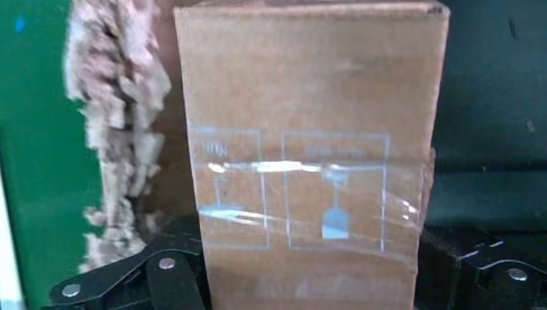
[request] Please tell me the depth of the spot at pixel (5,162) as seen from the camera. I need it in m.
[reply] The depth is 0.416 m.
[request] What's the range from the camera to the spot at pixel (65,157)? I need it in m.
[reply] Depth: 0.400 m.
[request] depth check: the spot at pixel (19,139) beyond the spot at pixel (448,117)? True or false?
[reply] True.
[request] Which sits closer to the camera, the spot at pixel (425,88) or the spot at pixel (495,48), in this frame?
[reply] That would be the spot at pixel (425,88).
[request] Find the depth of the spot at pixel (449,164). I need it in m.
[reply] It's 0.301 m away.
